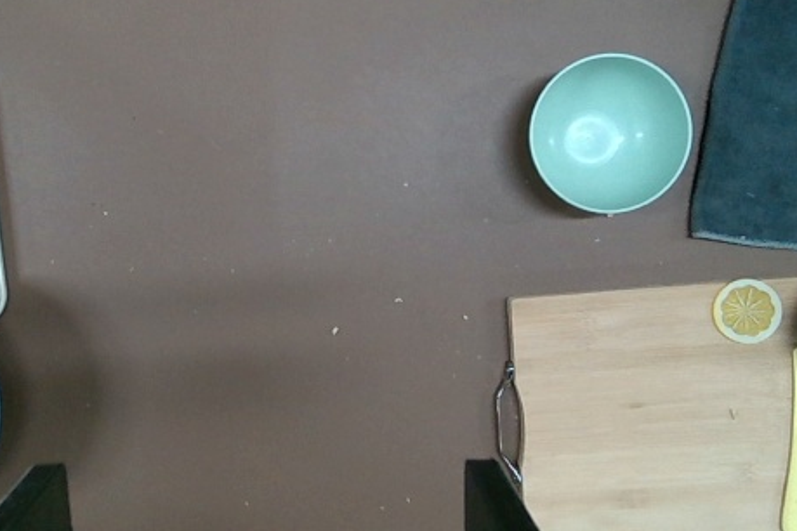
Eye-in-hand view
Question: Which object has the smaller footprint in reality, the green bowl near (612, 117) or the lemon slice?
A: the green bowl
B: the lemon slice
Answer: B

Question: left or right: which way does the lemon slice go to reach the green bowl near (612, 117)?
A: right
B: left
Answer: B

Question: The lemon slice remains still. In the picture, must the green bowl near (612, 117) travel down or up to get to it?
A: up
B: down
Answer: B

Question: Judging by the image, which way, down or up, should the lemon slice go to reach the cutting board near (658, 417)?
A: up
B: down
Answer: B

